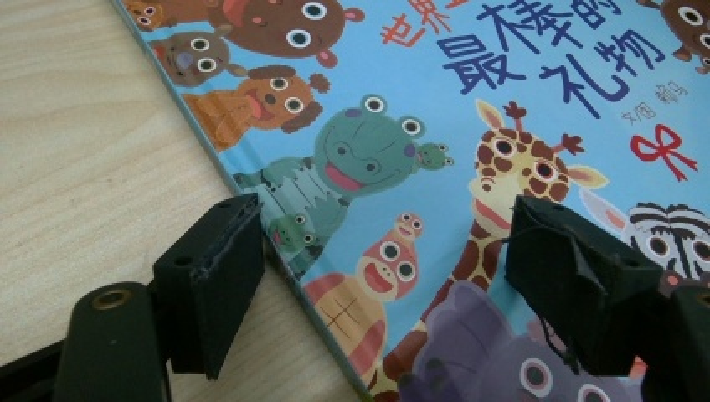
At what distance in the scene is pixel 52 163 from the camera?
10.8 cm

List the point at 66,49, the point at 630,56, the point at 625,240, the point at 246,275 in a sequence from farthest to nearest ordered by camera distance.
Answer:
1. the point at 630,56
2. the point at 66,49
3. the point at 625,240
4. the point at 246,275

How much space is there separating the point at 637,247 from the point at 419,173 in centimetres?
6.7

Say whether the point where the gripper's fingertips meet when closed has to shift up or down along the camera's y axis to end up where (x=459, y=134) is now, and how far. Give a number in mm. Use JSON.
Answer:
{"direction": "up", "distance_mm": 28}

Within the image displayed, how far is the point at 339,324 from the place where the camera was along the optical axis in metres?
0.08

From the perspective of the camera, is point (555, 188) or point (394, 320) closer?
point (394, 320)

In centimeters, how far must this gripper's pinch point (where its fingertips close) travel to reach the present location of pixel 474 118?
4.6

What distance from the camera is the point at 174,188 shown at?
0.11 meters

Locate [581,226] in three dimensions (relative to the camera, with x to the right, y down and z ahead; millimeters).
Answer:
(47, 5, 74)

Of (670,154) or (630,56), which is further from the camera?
(630,56)

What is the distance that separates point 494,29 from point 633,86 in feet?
0.20

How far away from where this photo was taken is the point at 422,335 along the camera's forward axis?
85 mm

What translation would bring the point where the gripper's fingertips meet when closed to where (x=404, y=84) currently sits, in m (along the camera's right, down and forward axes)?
(0.007, -0.046, 0.007)

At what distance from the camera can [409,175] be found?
104mm

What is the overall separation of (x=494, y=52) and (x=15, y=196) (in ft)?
0.54

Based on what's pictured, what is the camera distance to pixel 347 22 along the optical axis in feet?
0.45

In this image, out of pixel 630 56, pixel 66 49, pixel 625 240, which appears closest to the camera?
pixel 625 240

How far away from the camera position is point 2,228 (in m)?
0.10

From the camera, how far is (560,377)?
0.278ft

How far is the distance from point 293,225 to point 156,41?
85mm

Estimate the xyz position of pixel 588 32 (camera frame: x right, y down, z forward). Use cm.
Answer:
(10.2, -7.3, 15.7)

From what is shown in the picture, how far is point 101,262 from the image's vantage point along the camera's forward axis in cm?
9.8

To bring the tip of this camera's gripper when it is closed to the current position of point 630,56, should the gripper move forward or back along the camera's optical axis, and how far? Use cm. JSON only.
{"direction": "forward", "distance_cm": 4.1}

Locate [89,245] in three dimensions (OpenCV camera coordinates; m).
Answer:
(-0.073, 0.012, 0.099)

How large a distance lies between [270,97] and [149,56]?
0.05 meters

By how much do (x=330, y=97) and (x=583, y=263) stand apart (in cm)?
8.0
